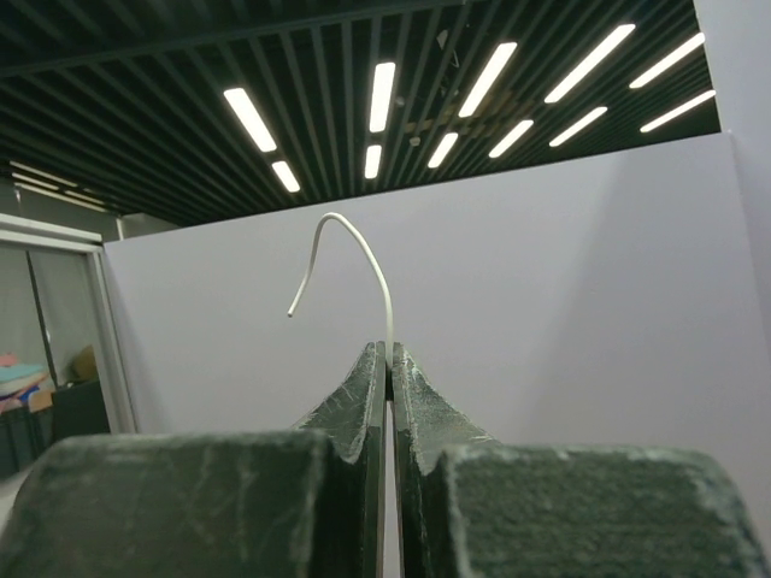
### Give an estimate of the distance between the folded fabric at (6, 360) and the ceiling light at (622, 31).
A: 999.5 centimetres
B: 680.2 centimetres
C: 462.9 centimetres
C: 462.9 centimetres

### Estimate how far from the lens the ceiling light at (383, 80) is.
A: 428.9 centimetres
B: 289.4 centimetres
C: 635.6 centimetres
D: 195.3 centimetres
B: 289.4 centimetres

